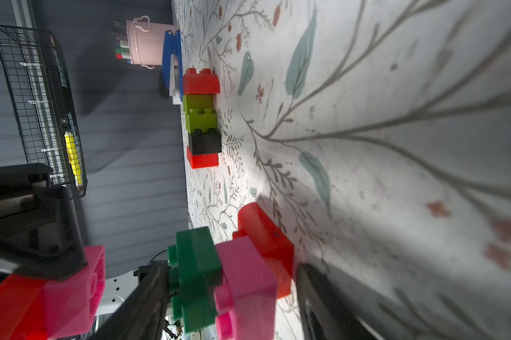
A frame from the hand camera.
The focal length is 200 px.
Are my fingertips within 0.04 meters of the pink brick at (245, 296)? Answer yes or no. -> yes
